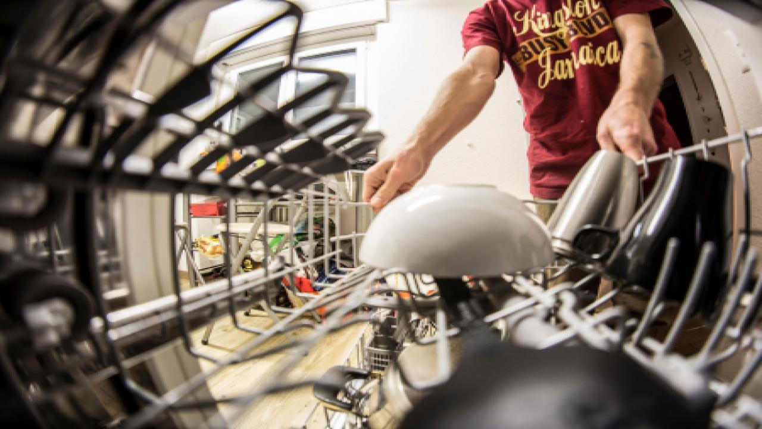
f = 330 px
In this picture, how far from the camera is the upside-down white bowl at column 457, row 233?
I'd estimate 236 mm.
In this picture, how far from the camera is the spot at pixel column 29, row 302?
I'd estimate 157 mm.
In this picture, how far from the camera is the spot at pixel column 54, row 288?
I'd estimate 163 mm.
In this picture, how far from the camera is the spot at pixel column 643, row 242?
I'd estimate 251 mm.
In this picture, how far from the camera is the spot at pixel column 589, row 197?
I'd estimate 324 mm.
Estimate how far the upside-down white bowl at column 457, row 233 lies from the spot at pixel column 643, row 242 in the physical scene.
They're about 145 mm apart.
Could you tell me how far apart the spot at pixel column 589, row 197 and the spot at pixel column 54, row 288 really are?
About 399 mm.
